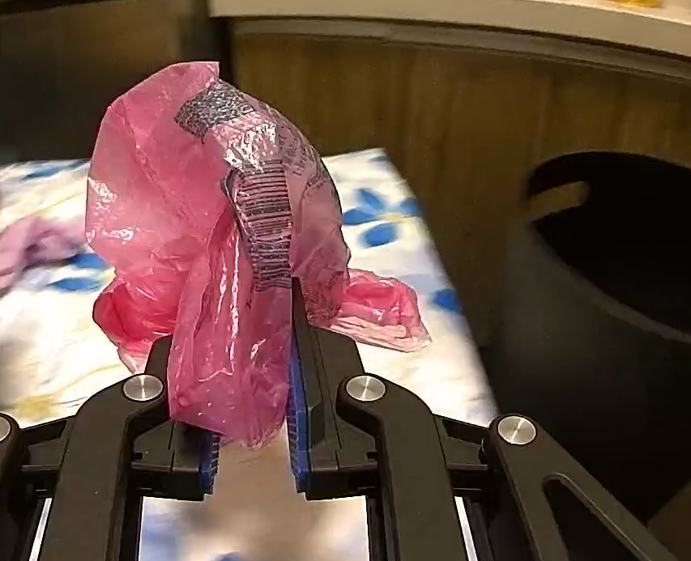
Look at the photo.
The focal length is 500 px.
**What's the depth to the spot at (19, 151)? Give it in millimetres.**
1189mm.

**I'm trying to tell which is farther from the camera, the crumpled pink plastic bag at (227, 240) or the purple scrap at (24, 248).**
The purple scrap.

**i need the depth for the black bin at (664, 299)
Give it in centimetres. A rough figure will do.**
36cm.

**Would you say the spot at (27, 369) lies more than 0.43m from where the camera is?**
No.

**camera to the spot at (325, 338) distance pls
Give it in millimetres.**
98mm.

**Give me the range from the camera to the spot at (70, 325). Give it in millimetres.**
279mm.

